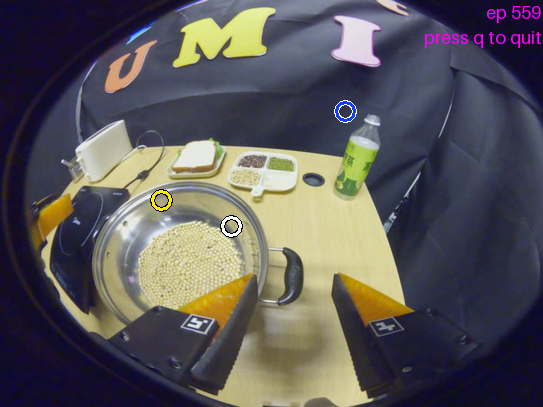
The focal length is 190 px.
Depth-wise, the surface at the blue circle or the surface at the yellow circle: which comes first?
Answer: The surface at the yellow circle
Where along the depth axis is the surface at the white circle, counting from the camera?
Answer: 11.2 in
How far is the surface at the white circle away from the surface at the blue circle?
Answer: 22.6 in
